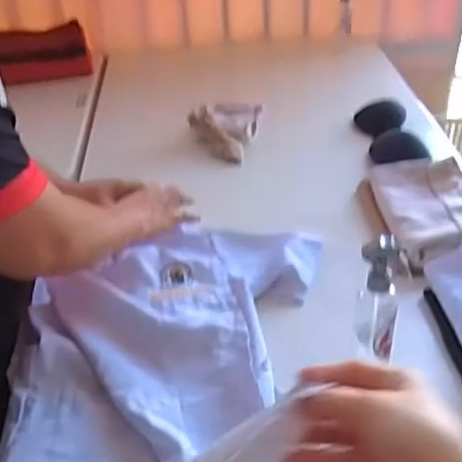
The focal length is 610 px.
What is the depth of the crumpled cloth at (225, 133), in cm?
129.8
